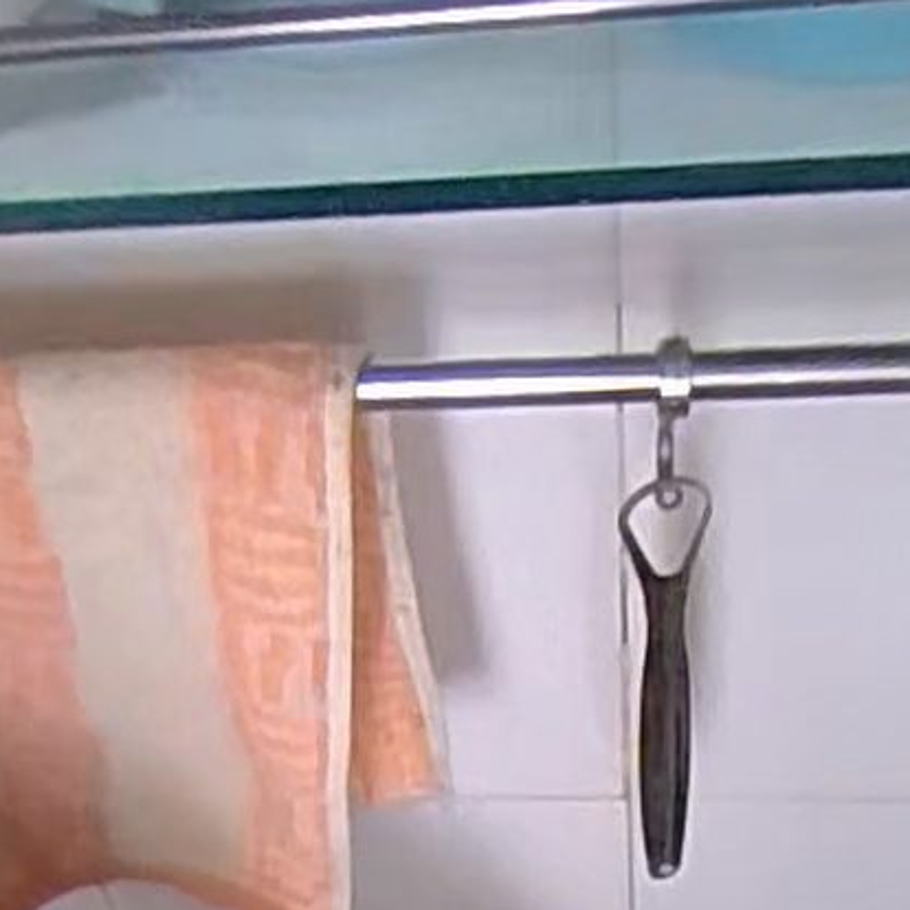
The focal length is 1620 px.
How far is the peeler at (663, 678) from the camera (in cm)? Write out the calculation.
Edges: (681, 478), (650, 878)
Physical span ≈ 10.6 cm
Span in pixels = √((681 − 650)² + (878 − 478)²) = 401 px
Depth = focal length × physical span ÷ span in pixels = 1620 × 10.6 ÷ 401 = 42.8 cm
